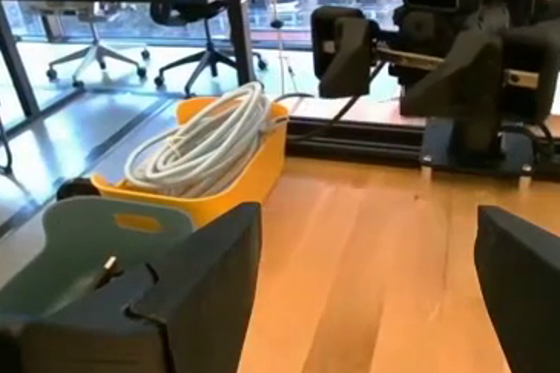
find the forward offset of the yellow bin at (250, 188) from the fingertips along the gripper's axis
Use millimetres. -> 341 mm
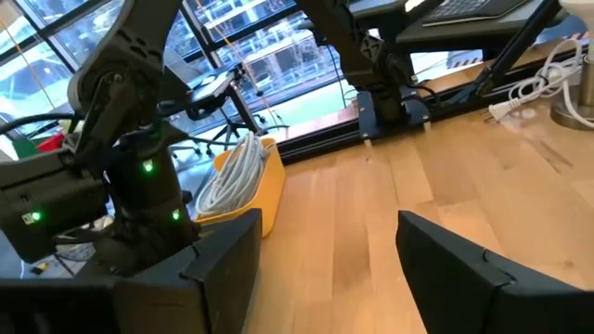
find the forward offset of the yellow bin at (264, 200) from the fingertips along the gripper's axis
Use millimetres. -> 323 mm
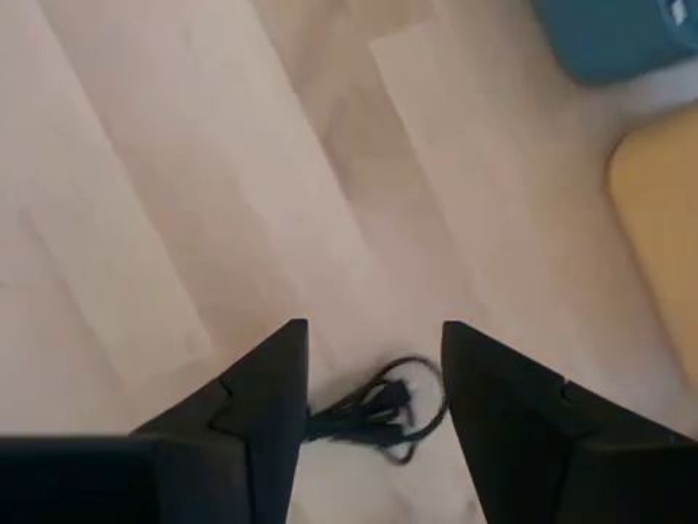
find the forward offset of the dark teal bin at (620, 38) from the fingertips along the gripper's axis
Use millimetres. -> 159 mm
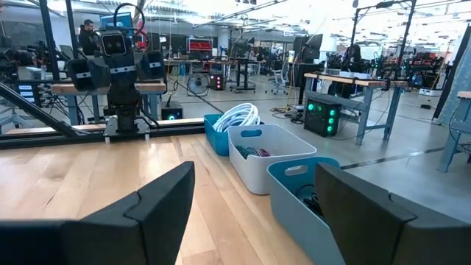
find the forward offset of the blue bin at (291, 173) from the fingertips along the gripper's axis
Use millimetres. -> 269 mm
